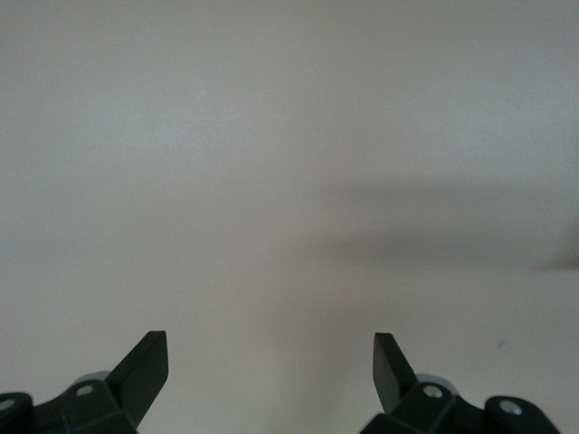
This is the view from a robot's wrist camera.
**The surface at column 329, row 385 and the surface at column 507, row 363: distance, in centimeters?**
33.1 cm

**The surface at column 24, row 227 and the surface at column 560, row 358: distance, in centimeters?**
98.1 cm

**The surface at column 363, row 253 and the surface at column 512, row 73: distance, in centimeters?**
37.2 cm

**Taking the surface at column 512, row 73 as the reference, how far behind it is the surface at column 507, row 363 in depth, in centimeters?**
Around 9.2 cm deeper.

